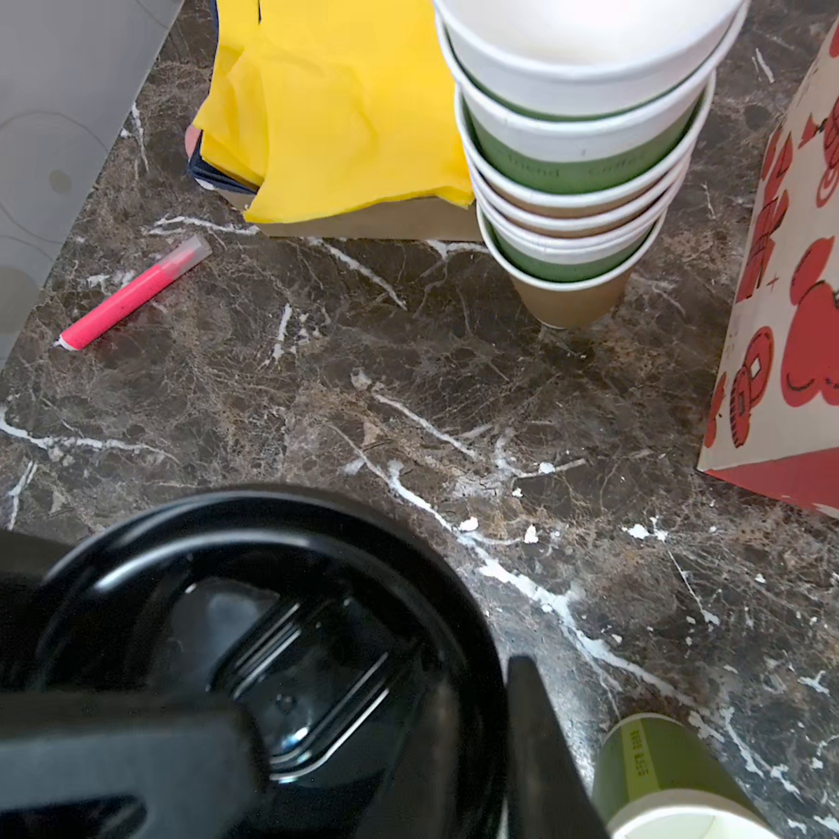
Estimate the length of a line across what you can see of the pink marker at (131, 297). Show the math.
True size: about 13.2 cm
Edges: (64, 347), (206, 242)
Size in the image = sqrt((206 - 64)^2 + (347 - 242)^2) = 177 px
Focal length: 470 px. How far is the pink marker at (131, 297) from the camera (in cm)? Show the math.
Distance from the camera = focal length * true size / size in the image = 470 * 13.2 / 177 = 35.1 cm
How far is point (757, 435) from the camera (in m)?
0.198
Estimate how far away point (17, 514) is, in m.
0.357
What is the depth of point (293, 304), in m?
0.343
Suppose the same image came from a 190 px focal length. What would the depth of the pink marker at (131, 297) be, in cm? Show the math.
Distance from the camera = focal length * true size / size in the image = 190 * 13.2 / 177 = 14.2 cm
